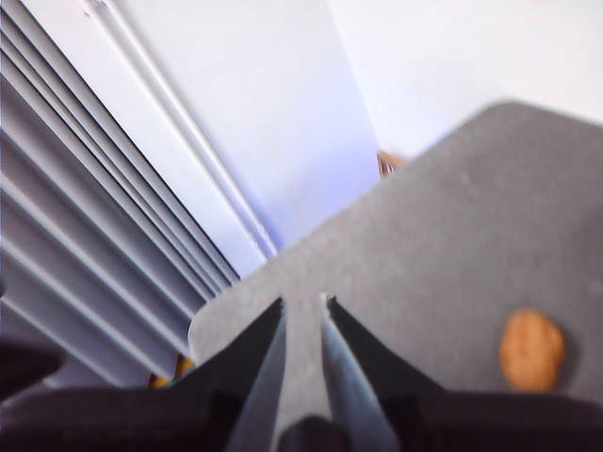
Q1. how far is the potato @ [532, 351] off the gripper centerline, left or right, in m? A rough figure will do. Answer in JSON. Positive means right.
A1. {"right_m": 0.24}

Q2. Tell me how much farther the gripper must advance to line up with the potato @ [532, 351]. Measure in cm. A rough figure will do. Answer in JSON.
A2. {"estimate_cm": 26}

